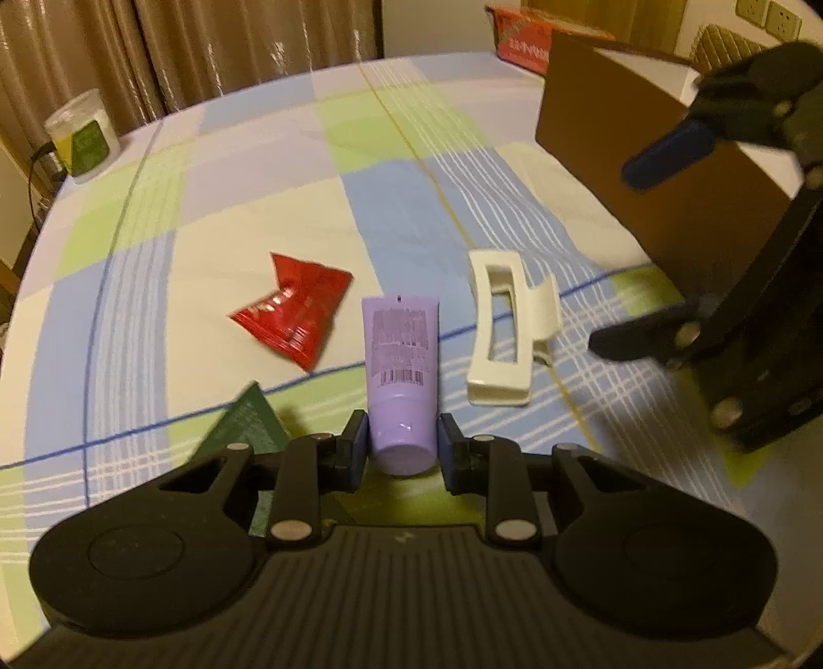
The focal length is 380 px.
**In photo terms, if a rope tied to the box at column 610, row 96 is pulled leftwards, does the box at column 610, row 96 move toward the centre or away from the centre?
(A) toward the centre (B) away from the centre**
A

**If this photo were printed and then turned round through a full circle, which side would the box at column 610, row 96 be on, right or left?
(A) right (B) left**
A

